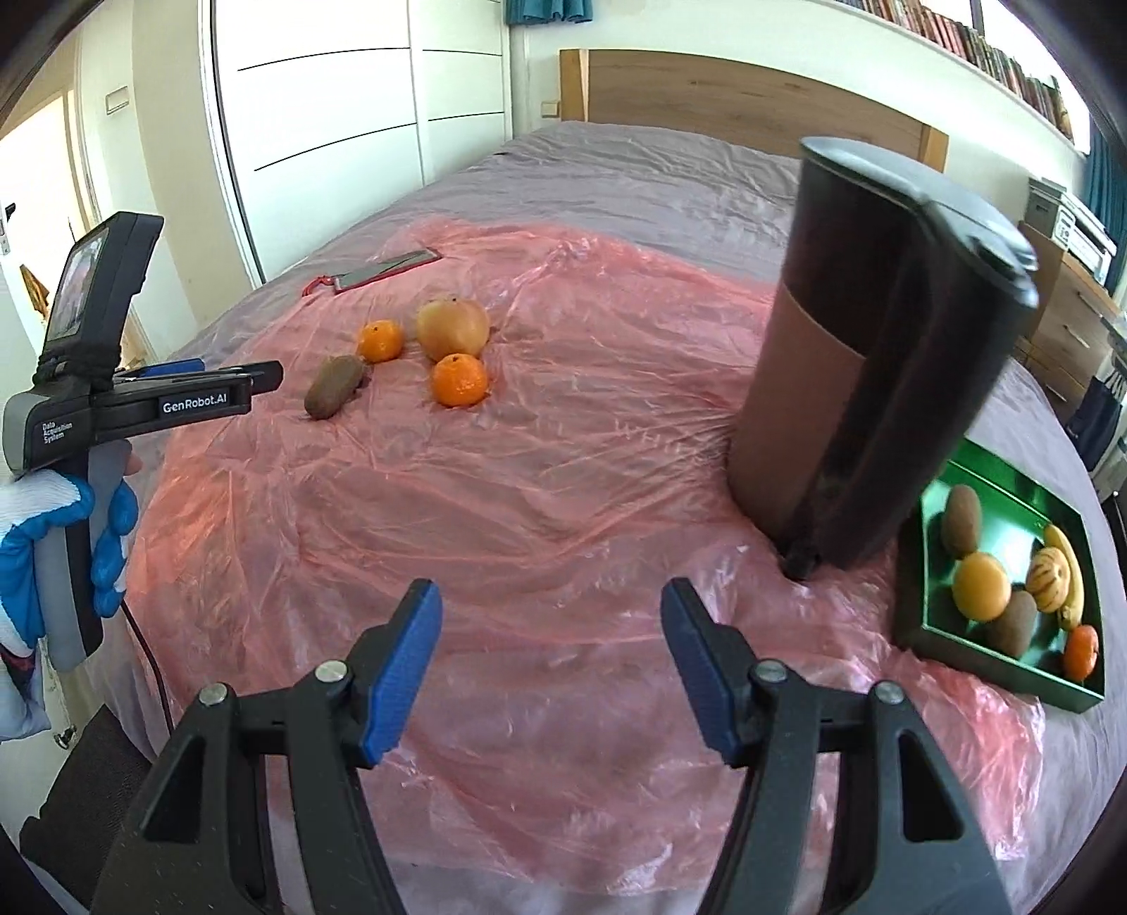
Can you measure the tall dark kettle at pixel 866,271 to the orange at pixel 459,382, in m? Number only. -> 0.28
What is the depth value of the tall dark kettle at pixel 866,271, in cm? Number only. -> 12
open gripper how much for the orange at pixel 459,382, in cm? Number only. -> 5
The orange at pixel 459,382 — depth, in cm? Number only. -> 33
